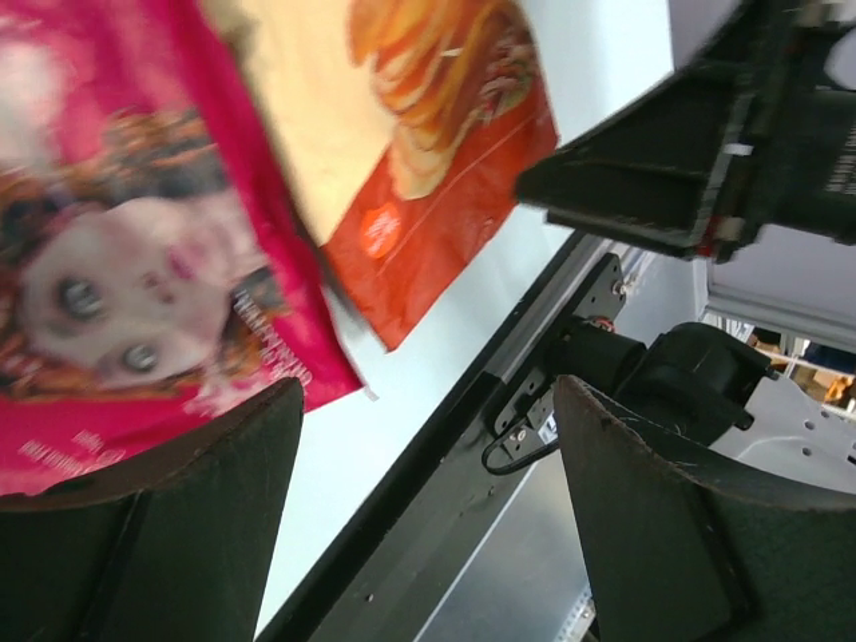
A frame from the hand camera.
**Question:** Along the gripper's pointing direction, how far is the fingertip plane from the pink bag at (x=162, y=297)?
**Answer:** 1.1in

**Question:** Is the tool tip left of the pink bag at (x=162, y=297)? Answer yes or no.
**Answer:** no

